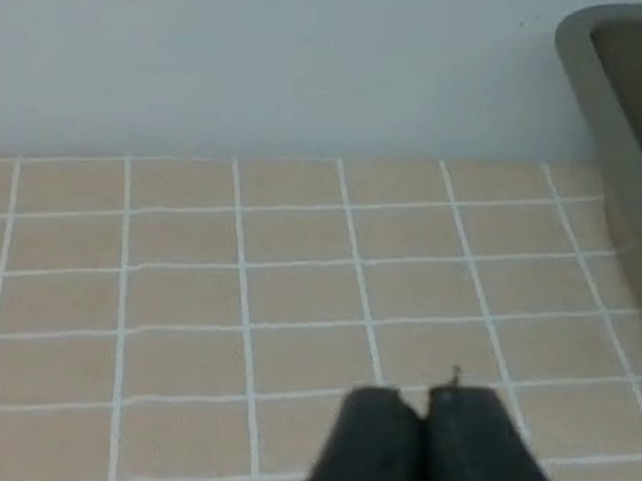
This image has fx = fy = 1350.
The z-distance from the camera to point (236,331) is 51.4 cm.
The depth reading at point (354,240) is 56.5 cm.
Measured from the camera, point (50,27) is 58.2 cm away.
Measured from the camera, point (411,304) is 53.1 cm away.
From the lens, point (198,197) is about 58.8 cm away.
